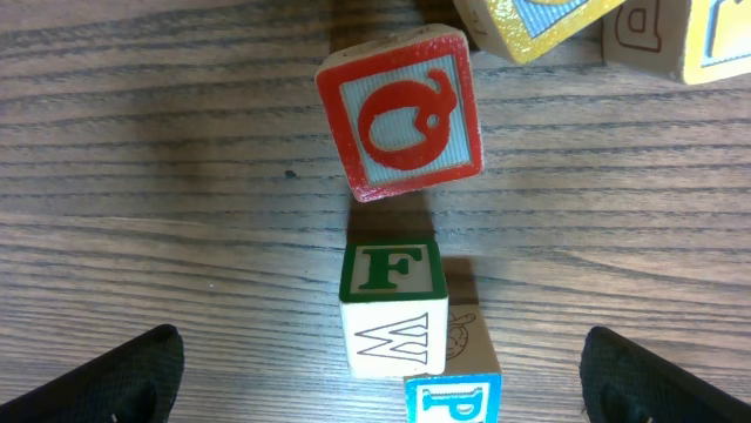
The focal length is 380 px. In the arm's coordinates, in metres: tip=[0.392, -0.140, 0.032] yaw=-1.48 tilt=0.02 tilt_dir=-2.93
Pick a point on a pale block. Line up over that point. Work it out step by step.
Pale block: pixel (392, 289)
Spot straight below the gripper: (373, 321)
Offset right in the picture ≈ 0.006 m
Offset up in the picture ≈ 0.008 m
Picture right, in the arm's axes = (cos(yaw), sin(yaw)) = (cos(-1.48), sin(-1.48)) = (0.091, -0.996)
Picture up, in the arm's axes = (-sin(yaw), cos(yaw)) = (0.996, 0.091)
Move = offset right × picture right + offset up × picture up = 0.006 × (0.091, -0.996) + 0.008 × (0.996, 0.091) = (0.009, -0.005) m
Goal = tip + move = (0.392, -0.140) + (0.009, -0.005) = (0.401, -0.145) m
Length of the move = √(0.009² + (-0.005)²) = 0.010 m
Already lined up (within 0.02 m)? 0.010 < 0.02, so yes
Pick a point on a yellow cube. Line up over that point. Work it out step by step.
Yellow cube: pixel (518, 28)
Spot straight below the gripper: (373, 321)
Offset right in the picture ≈ 0.026 m
Offset up in the picture ≈ 0.072 m
Picture right, in the arm's axes = (cos(yaw), sin(yaw)) = (cos(-1.48), sin(-1.48)) = (0.091, -0.996)
Picture up, in the arm's axes = (-sin(yaw), cos(yaw)) = (0.996, 0.091)
Move = offset right × picture right + offset up × picture up = 0.026 × (0.091, -0.996) + 0.072 × (0.996, 0.091) = (0.074, -0.019) m
Goal = tip + move = (0.392, -0.140) + (0.074, -0.019) = (0.466, -0.159) m
Length of the move = √(0.074² + (-0.019)²) = 0.076 m
Already lined up (within 0.02 m)? 0.076 ≥ 0.02, so no
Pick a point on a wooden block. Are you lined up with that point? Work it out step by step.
Wooden block: pixel (394, 81)
Spot straight below the gripper: (373, 321)
Offset right in the picture ≈ 0.004 m
Offset up in the picture ≈ 0.063 m
Picture right, in the arm's axes = (cos(yaw), sin(yaw)) = (cos(-1.48), sin(-1.48)) = (0.091, -0.996)
Picture up, in the arm's axes = (-sin(yaw), cos(yaw)) = (0.996, 0.091)
Move = offset right × picture right + offset up × picture up = 0.004 × (0.091, -0.996) + 0.063 × (0.996, 0.091) = (0.063, 0.002) m
Goal = tip + move = (0.392, -0.140) + (0.063, 0.002) = (0.455, -0.138) m
Length of the move = √(0.063² + 0.002²) = 0.063 m
Lined up (within 0.02 m)? 0.063 ≥ 0.02, so no
